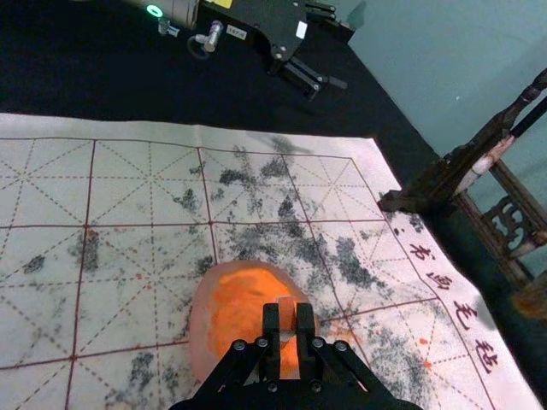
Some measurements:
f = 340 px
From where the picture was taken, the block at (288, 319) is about 154 millimeters away.
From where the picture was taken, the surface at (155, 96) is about 395 millimeters away.
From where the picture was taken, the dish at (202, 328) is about 223 millimeters away.
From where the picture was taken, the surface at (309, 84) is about 294 millimeters away.
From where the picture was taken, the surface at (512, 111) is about 296 millimeters away.
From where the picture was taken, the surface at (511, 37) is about 411 millimeters away.
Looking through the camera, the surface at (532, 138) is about 389 millimeters away.
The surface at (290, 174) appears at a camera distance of 376 millimeters.
